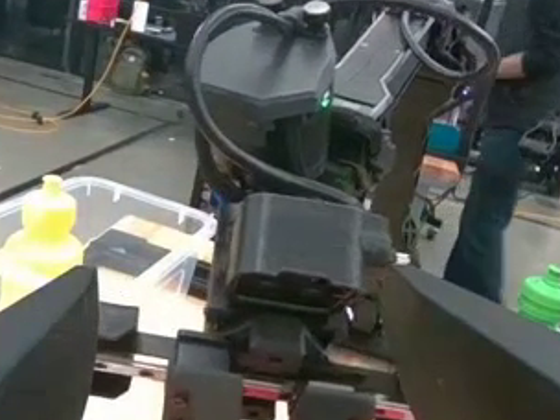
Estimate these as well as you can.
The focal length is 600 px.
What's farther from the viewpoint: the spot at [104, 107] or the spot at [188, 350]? spot at [104, 107]
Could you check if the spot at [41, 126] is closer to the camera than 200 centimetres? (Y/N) N.
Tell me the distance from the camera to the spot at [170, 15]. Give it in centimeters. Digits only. 461
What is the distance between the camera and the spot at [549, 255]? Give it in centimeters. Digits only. 406
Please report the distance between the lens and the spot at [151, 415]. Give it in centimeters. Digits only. 56
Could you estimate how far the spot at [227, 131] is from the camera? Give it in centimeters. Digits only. 25
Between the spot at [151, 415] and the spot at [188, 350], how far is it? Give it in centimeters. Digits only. 37
